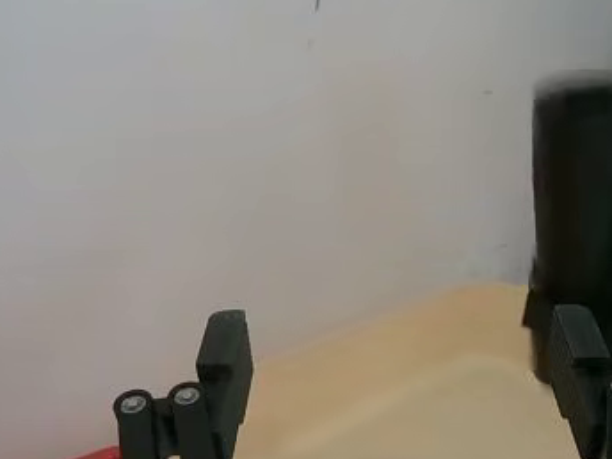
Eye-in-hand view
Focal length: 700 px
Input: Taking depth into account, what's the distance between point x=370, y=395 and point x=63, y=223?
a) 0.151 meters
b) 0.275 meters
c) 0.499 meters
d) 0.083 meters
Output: b
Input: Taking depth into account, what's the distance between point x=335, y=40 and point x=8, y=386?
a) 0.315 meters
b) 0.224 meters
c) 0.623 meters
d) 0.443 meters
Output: a
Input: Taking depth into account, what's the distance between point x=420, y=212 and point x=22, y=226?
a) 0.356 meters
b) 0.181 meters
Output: a
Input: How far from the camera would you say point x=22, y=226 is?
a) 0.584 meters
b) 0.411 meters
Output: b
